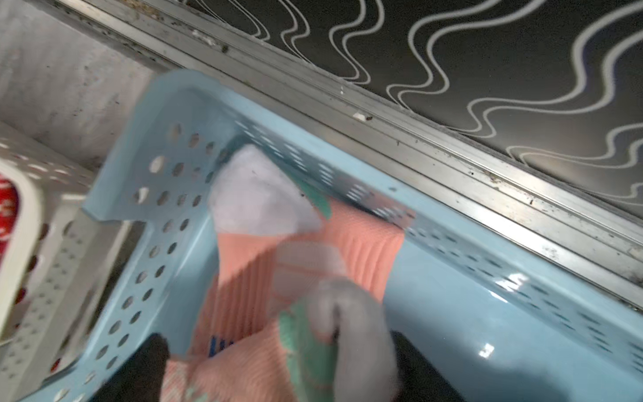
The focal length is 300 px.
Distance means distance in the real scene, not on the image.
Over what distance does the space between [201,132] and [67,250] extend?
0.227 ft

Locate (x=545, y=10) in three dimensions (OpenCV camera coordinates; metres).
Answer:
(0.064, -0.052, 0.093)

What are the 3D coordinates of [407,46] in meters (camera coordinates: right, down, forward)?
(0.038, -0.066, 0.139)

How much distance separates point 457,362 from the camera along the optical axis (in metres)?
0.175

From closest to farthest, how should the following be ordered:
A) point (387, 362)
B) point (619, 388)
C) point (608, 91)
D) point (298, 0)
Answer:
1. point (387, 362)
2. point (608, 91)
3. point (298, 0)
4. point (619, 388)

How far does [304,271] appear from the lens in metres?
0.148

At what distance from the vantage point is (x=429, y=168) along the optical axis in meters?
0.204

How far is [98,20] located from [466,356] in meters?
0.324

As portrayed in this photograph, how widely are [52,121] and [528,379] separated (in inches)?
13.13

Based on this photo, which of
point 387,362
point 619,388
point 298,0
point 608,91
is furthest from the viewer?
point 619,388

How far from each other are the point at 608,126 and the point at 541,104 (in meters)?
0.023

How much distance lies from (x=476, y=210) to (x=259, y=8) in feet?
0.577

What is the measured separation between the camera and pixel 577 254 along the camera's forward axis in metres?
0.197

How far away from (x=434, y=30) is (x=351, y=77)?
0.084 metres

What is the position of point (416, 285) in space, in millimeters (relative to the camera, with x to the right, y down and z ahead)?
(50, 43, 176)

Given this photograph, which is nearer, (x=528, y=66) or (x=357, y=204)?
(x=528, y=66)

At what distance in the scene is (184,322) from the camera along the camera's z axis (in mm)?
180

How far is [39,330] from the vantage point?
0.101 m

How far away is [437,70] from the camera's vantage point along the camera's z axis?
0.484 ft

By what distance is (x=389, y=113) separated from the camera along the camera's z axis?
20.7cm

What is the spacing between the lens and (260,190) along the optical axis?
0.457 ft

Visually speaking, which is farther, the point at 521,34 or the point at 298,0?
the point at 298,0
